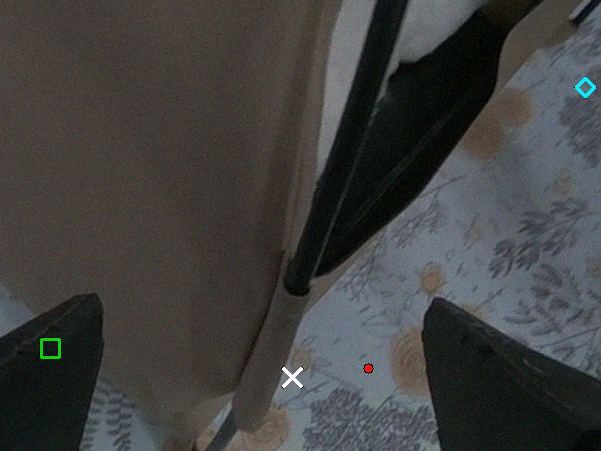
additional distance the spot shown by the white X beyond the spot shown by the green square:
248 mm
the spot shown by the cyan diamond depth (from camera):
499 mm
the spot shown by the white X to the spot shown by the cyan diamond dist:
329 mm
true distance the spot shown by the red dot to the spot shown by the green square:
284 mm
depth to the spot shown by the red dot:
375 mm
